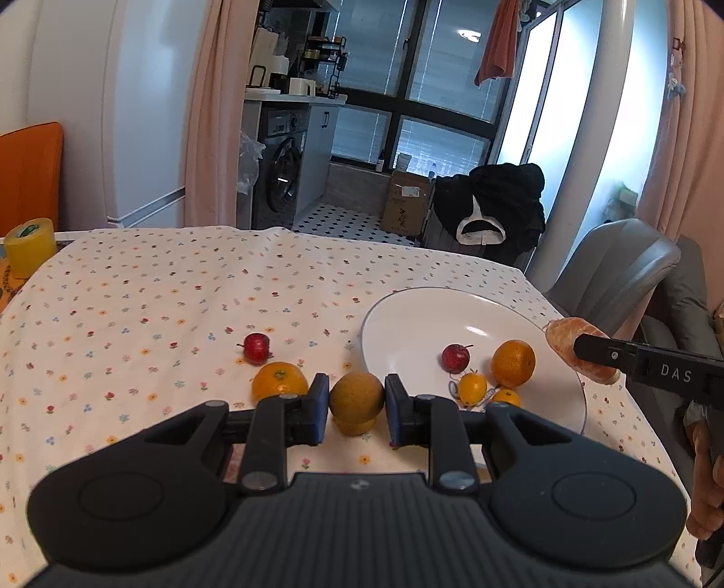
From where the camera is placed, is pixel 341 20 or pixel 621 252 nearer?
pixel 621 252

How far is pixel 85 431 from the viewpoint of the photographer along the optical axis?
0.532 ft

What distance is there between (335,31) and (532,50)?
159.4 cm

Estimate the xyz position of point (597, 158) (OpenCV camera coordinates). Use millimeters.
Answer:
(877, -531, 920)

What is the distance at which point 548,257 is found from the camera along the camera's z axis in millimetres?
1184

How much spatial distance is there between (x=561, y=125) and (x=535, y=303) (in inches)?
52.15

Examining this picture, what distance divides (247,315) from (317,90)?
2.44 m

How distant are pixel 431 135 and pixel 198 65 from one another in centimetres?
212.0

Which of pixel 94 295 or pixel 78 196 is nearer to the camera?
pixel 94 295

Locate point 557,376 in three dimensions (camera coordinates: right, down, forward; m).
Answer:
(0.189, 0.070, 0.274)

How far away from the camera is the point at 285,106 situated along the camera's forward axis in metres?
1.49

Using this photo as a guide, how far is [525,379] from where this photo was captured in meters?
0.27

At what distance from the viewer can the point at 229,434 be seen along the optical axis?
0.09 meters

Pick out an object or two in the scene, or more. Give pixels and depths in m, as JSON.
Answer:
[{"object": "orange", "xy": [279, 381], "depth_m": 0.211}, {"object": "dull yellow-brown round fruit", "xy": [356, 397], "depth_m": 0.134}, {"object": "peeled citrus", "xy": [564, 344], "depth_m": 0.220}, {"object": "tabletop", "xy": [159, 290], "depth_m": 0.305}, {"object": "small red fruit", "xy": [257, 347], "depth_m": 0.250}]

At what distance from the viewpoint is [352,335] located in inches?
12.26

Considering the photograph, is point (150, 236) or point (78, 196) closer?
point (150, 236)

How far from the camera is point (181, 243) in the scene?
393mm

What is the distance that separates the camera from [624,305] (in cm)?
76.2
